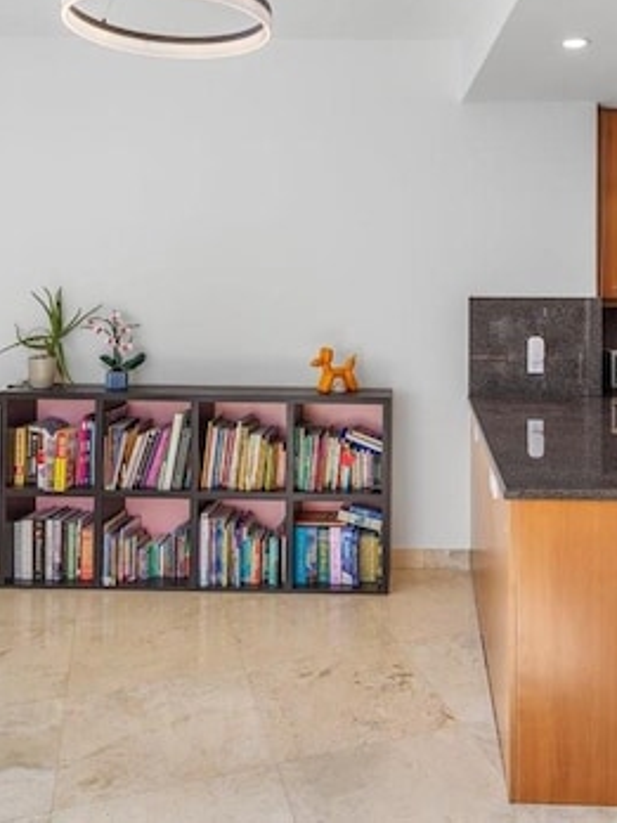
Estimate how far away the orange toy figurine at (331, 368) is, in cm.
372.1
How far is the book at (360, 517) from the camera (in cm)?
369.3
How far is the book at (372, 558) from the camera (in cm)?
365.4
